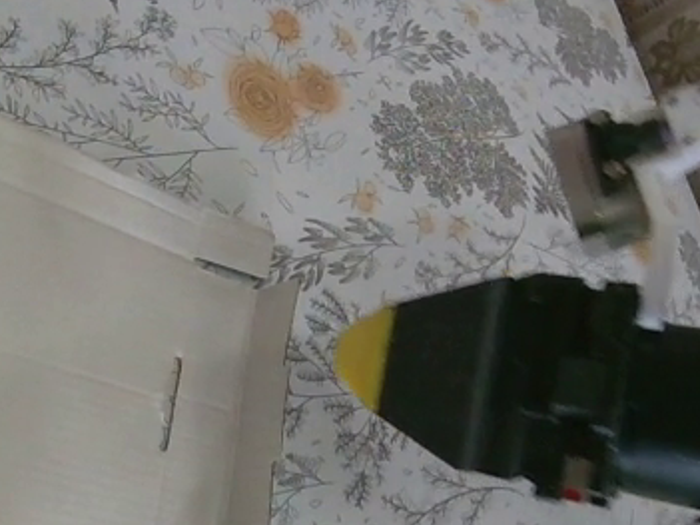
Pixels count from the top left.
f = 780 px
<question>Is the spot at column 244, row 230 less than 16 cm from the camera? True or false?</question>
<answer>False</answer>
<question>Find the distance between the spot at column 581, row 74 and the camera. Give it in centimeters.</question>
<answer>65.9 cm</answer>
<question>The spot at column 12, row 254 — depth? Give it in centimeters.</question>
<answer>28.7 cm</answer>
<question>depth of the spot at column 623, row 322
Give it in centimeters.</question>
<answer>21.8 cm</answer>
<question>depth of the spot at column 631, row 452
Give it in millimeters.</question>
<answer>230 mm</answer>
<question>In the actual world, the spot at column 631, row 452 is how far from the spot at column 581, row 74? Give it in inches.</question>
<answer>19.3 in</answer>
